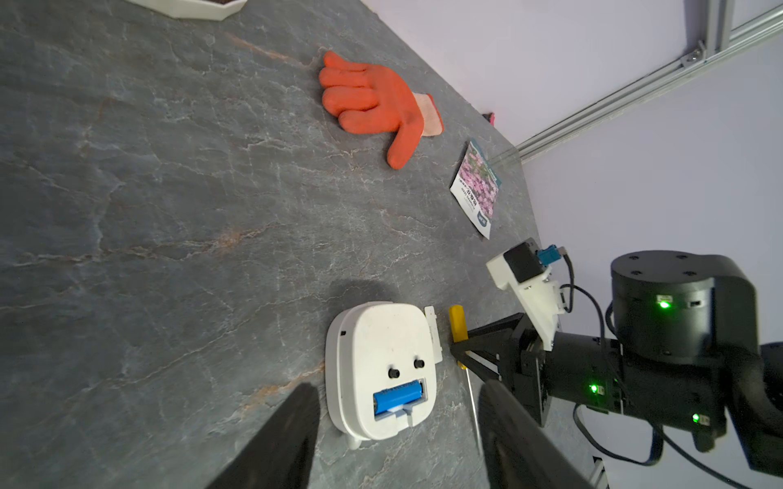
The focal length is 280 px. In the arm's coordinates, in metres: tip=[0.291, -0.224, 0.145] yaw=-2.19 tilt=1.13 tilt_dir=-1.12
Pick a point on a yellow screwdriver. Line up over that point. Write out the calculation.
Yellow screwdriver: pixel (455, 311)
Spot straight below the gripper: (254, 390)
Error right in the image ≈ 0.205 m
Error up in the image ≈ 0.075 m
Image right, in the arm's axes = (cos(yaw), sin(yaw)) = (cos(-2.19), sin(-2.19)) = (-0.580, -0.814)
Image up, in the arm's axes = (-sin(yaw), cos(yaw)) = (0.814, -0.580)
Move = error right × image right + error up × image up = 0.205 × (-0.580, -0.814) + 0.075 × (0.814, -0.580) = (-0.058, -0.210) m
Target = tip + move = (0.291, -0.224) + (-0.058, -0.210) = (0.233, -0.434) m
Distance to move = √((-0.058)² + (-0.210)²) = 0.218 m
Lined up already (within 0.02 m)? 0.218 ≥ 0.02, so no
